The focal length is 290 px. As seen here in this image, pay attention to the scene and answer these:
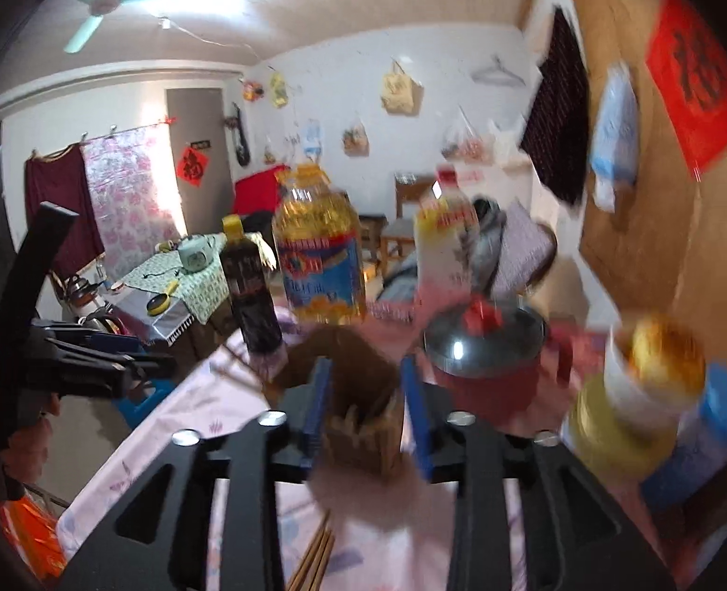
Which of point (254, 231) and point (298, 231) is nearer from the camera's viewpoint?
point (298, 231)

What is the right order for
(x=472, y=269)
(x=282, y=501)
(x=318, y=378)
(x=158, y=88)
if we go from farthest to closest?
(x=158, y=88) → (x=472, y=269) → (x=282, y=501) → (x=318, y=378)

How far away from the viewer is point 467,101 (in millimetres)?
1792

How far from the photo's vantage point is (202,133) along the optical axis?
2290mm

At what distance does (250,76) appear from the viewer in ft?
7.32

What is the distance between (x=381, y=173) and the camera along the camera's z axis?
2382mm

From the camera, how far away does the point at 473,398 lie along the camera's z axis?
320 mm

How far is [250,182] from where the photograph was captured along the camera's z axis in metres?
2.68

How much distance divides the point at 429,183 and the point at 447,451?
2436 mm

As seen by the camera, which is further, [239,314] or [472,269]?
[239,314]

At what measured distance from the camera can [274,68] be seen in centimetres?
212.9

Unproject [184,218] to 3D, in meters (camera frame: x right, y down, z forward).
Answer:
(-1.741, -0.735, 2.339)

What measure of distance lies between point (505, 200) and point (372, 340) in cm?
212.3

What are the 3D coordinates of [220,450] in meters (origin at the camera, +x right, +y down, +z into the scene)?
(-0.041, 0.045, 0.067)

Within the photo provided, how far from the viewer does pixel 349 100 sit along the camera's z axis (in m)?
2.12

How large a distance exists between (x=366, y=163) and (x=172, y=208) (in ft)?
6.05

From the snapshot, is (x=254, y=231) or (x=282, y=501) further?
(x=254, y=231)

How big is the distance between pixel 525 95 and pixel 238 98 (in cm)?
278.2

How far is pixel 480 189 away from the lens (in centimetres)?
213.3

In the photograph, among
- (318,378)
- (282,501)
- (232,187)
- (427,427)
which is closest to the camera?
(427,427)

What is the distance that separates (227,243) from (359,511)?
18.22 inches

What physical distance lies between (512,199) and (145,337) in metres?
2.77

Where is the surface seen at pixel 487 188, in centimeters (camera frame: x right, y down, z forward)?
(101.9, -87.9, 210.4)
